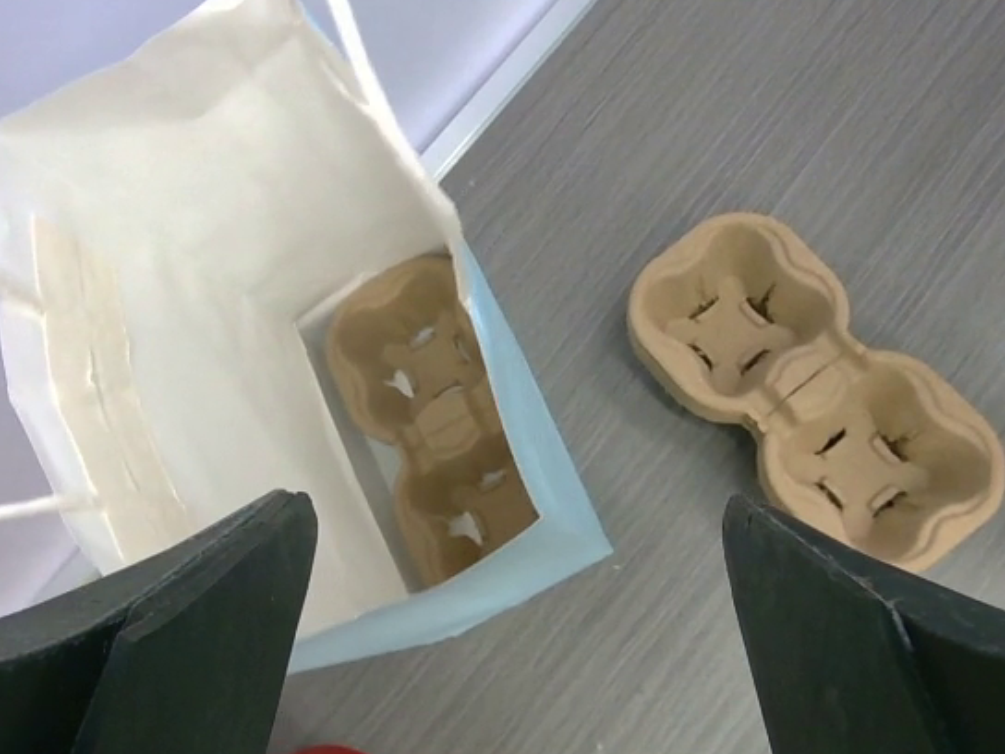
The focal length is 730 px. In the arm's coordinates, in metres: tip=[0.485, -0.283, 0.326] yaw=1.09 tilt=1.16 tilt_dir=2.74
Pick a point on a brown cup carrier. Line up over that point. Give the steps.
Brown cup carrier: at (874, 451)
Going straight down, the gripper lands at: (612, 583)
Gap right in the image ≈ 0.152 m
Gap up in the image ≈ 0.069 m
Image right, in the arm's axes = (cos(yaw), sin(yaw)) = (cos(1.09), sin(1.09)) = (0.462, 0.887)
Image up, in the arm's axes = (-sin(yaw), cos(yaw)) = (-0.887, 0.462)
Move = gap right × image right + gap up × image up = 0.152 × (0.462, 0.887) + 0.069 × (-0.887, 0.462) = (0.009, 0.167) m
New position = tip + move = (0.485, -0.283) + (0.009, 0.167) = (0.494, -0.116) m
Distance to move = √(0.009² + 0.167²) = 0.167 m
Lined up to begin with (within 0.02 m)? 0.167 ≥ 0.02, so no
